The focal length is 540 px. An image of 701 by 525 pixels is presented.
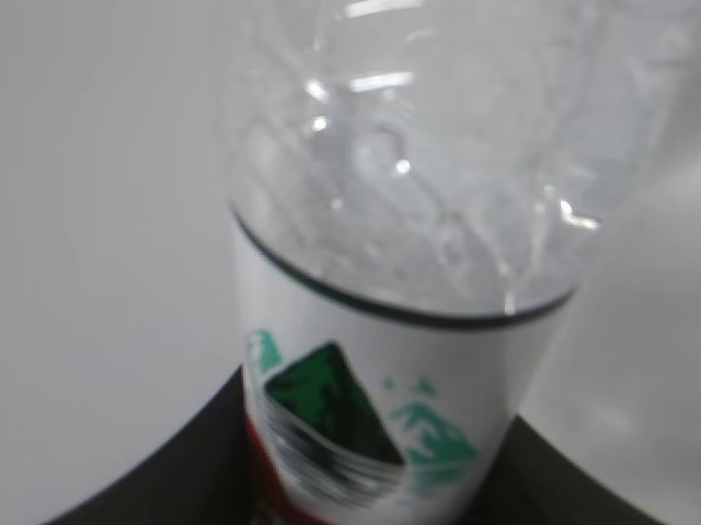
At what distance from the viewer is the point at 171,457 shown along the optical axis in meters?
0.080

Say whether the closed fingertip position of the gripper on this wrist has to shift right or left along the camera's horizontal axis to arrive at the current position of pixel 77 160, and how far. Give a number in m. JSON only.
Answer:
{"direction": "left", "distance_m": 0.155}

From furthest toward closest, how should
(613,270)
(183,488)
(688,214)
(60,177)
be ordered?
(60,177) > (613,270) > (688,214) > (183,488)

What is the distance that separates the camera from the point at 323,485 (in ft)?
0.245

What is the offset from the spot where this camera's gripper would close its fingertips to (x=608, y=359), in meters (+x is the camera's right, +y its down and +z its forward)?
(0.118, 0.022, 0.133)

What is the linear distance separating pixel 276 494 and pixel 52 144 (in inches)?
11.36

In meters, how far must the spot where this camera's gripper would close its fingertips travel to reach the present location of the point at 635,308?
0.169

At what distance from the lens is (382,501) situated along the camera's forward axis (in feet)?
0.245

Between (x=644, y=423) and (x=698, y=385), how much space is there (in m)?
0.035

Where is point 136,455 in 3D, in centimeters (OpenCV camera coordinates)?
(-11.0, 10.9, 27.9)

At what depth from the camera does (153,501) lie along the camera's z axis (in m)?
0.069

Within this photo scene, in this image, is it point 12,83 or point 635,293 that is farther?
point 12,83

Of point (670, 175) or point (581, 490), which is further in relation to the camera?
point (670, 175)

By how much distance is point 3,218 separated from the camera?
29.5 centimetres

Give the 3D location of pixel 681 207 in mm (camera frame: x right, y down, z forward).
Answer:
(130, -15, 214)

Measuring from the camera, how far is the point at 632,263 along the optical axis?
237mm

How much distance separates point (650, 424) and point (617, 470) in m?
0.034

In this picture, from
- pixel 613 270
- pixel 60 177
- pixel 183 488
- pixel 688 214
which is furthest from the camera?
pixel 60 177

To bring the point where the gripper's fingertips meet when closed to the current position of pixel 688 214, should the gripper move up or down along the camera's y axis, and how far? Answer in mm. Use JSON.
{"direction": "up", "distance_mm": 43}

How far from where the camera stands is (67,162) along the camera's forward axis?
0.995 feet

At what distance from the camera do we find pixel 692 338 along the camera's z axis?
0.214 metres

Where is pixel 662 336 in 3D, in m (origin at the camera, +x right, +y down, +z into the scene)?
(0.130, 0.038, 0.227)

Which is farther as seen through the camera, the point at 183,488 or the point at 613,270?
the point at 613,270

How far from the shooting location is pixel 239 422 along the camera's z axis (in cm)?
9.1

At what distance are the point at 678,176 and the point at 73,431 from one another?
306 millimetres

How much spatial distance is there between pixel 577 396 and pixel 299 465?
237mm

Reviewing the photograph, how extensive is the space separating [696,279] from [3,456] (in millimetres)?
326
